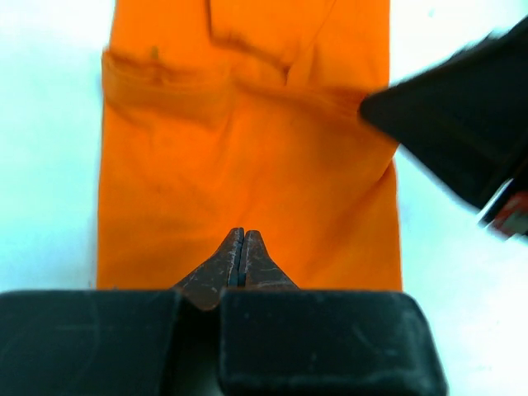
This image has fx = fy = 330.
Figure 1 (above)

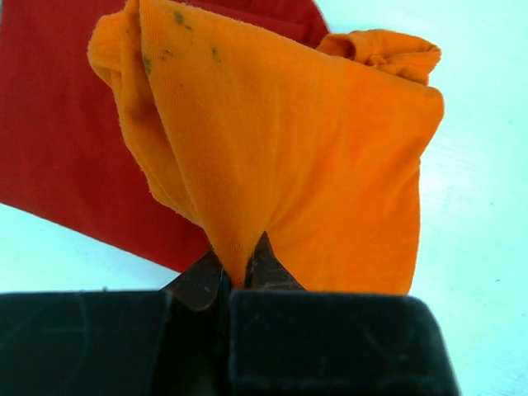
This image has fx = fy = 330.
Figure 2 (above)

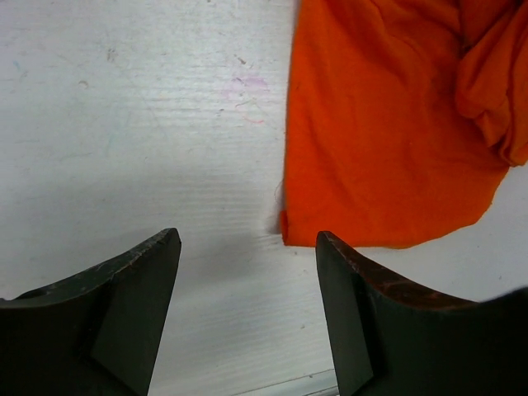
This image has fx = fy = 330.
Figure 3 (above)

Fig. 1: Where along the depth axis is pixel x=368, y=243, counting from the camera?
22.7 cm
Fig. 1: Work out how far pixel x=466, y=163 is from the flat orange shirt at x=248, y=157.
12.2 cm
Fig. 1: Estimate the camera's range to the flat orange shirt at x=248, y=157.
21.4 cm
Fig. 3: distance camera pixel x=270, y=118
18.5 cm
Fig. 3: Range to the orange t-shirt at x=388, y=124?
20.0 cm
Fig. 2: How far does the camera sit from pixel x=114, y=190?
26.7 cm
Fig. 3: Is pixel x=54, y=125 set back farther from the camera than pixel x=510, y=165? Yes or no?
no
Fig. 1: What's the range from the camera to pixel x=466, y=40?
31.2 cm
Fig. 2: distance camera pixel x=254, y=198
12.1 cm
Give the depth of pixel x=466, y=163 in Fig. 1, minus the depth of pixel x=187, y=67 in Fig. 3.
-3.1 cm
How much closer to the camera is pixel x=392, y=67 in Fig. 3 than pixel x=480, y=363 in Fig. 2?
7.5 cm
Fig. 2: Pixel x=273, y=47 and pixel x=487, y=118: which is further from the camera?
pixel x=487, y=118
